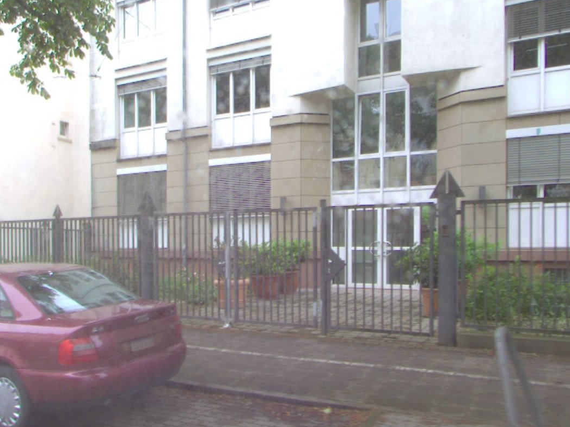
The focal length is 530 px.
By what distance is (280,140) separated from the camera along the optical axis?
15450mm

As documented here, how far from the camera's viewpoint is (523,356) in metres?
6.93

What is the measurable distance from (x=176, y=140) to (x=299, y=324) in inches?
381

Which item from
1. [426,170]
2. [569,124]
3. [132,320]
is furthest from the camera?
[426,170]

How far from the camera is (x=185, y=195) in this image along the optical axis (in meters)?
16.6

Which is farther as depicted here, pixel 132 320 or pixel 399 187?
pixel 399 187

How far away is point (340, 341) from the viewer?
802 cm

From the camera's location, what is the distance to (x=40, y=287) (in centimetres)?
573

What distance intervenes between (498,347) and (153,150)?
13219 mm

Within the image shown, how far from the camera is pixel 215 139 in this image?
1662 cm

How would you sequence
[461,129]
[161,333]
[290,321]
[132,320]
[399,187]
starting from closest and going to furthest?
[132,320], [161,333], [290,321], [461,129], [399,187]

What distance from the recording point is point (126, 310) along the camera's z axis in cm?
466

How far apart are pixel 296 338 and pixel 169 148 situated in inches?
413

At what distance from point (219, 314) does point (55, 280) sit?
495 centimetres

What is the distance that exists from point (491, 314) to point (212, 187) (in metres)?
10.3

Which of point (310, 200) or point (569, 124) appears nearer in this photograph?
point (569, 124)

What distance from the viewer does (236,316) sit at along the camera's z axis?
9.05 metres

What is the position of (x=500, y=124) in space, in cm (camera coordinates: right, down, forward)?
(497, -197, 1299)

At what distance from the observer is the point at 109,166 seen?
719 inches

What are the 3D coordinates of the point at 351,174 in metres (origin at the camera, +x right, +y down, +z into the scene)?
(1.96, -1.11, 16.36)

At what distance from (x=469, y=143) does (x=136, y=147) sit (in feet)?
34.6

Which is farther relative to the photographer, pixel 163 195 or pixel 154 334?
pixel 163 195

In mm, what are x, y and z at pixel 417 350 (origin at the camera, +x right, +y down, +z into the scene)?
(1787, 1799, 7323)
